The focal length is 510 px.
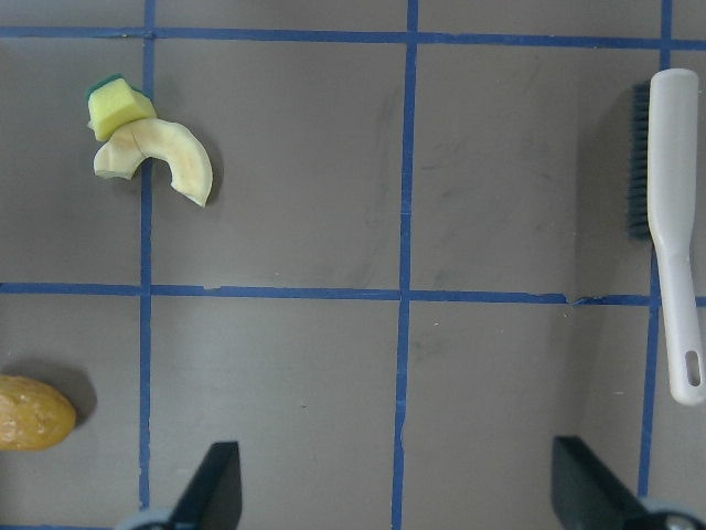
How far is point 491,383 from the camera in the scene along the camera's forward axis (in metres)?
0.486

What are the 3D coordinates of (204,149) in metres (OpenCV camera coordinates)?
(-0.135, -0.106, 0.462)

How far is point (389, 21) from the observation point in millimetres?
467

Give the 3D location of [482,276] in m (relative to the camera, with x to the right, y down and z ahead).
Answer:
(0.120, 0.009, 0.480)

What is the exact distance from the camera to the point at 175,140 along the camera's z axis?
449 millimetres

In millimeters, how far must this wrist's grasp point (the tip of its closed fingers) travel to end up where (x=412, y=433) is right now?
347

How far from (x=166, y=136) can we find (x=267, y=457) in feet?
1.022

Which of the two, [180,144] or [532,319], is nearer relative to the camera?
[180,144]

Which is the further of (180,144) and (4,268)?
(4,268)

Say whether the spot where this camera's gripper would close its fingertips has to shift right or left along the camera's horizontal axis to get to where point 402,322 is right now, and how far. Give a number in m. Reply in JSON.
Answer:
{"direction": "right", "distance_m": 0.033}

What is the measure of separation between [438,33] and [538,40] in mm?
92

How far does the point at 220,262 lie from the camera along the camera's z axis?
48.1cm

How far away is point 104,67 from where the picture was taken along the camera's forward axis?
47.2 cm

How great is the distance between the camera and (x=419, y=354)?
1.592 feet

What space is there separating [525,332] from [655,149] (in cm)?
19.2

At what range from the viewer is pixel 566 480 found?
13.5 cm

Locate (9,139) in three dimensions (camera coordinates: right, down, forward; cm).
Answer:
(-32.2, -11.9, 47.6)

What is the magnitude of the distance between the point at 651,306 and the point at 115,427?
522mm

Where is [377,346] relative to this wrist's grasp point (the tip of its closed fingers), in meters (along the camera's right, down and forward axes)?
(0.010, 0.017, 0.325)

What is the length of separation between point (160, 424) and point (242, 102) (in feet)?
1.032

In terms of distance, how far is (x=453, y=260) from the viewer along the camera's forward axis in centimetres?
48.0

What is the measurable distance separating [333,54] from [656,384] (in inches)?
17.08

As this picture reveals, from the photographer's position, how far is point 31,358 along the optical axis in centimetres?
48.7

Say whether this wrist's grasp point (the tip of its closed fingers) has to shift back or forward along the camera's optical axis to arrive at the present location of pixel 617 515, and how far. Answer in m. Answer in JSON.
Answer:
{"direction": "back", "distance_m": 0.050}
